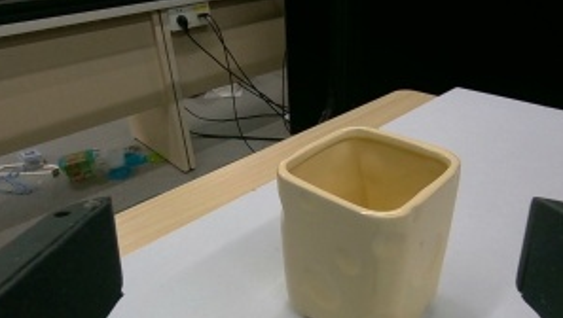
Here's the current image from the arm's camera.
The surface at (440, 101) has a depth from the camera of 0.59 m.
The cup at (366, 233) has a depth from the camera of 0.19 m.
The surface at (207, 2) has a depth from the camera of 1.52 m.
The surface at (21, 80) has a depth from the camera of 1.27 m.
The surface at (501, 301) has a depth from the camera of 0.27 m.
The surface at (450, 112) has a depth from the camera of 0.55 m.
